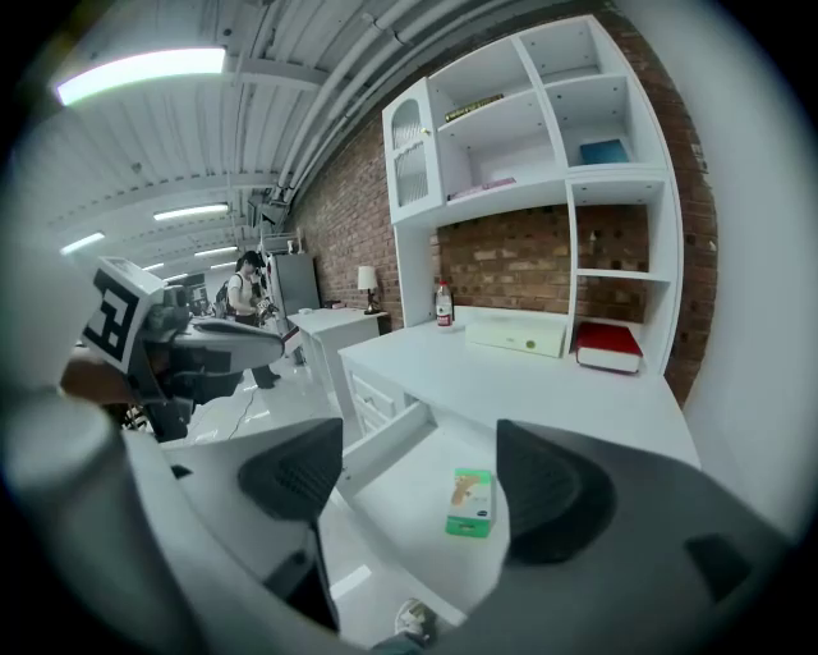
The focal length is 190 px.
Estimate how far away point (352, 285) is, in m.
1.944
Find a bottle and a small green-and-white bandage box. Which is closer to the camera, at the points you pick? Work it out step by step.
Bottle: pixel (444, 303), depth ≈ 78.5 cm
Small green-and-white bandage box: pixel (467, 503), depth ≈ 26.0 cm
Comparison: 26.0 < 78.5
Closer: small green-and-white bandage box
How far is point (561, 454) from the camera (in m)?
0.045
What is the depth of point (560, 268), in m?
0.666
